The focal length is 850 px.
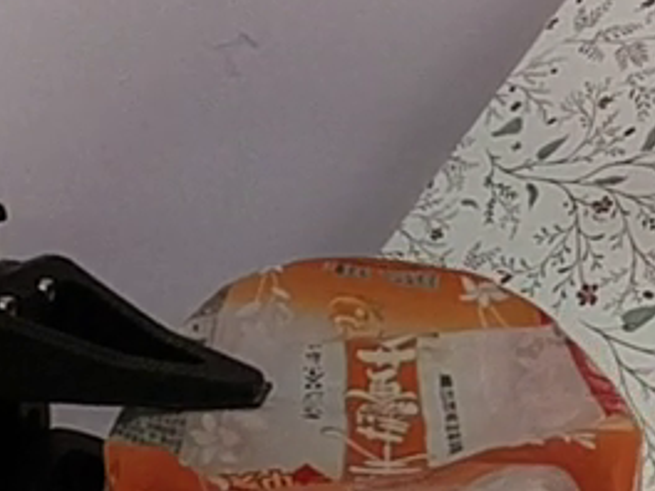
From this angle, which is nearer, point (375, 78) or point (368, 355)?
point (368, 355)

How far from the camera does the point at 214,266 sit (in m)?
0.77

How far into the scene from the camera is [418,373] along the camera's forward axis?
0.602 feet

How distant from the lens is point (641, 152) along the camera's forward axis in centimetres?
60.8

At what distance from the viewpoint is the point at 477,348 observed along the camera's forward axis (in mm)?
190

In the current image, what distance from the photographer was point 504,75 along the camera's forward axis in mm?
839

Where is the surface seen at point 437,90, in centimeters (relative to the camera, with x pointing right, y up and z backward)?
(10.5, 15.1, -81.1)

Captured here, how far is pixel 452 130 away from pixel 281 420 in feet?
2.25

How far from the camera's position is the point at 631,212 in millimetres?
585

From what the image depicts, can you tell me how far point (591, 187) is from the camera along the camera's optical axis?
625 millimetres

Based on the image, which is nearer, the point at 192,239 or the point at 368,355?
the point at 368,355

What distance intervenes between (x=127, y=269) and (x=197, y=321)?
519 millimetres

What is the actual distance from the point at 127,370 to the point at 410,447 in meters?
0.07

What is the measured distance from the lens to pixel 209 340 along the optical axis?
21.7cm

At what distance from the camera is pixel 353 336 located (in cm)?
20.3

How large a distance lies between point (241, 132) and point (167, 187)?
8.0 cm

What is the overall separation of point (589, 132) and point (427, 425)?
54.6 cm

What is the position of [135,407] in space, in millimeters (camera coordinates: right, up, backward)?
(-44, -36, -186)

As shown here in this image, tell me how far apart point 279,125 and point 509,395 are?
60.3 cm

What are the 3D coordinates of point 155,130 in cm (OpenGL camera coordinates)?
(-14.6, 9.8, -70.3)
